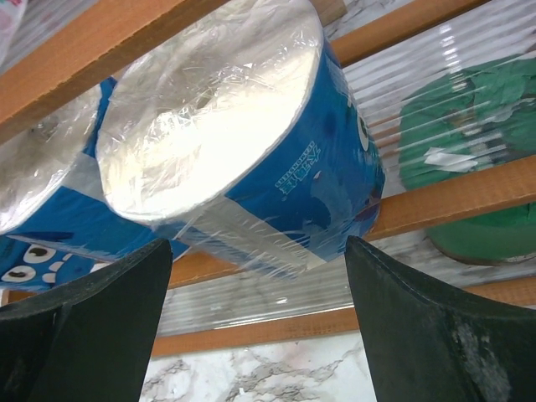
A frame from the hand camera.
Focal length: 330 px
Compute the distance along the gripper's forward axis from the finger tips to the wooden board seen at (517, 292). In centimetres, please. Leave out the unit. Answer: 2.4
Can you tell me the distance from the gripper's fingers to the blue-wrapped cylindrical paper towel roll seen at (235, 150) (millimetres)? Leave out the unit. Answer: 58
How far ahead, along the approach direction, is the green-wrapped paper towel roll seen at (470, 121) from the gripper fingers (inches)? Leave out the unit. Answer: 3.0
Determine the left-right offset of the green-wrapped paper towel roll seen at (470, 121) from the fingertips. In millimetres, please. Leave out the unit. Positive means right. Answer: +122
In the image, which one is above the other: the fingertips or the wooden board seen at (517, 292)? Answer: the fingertips
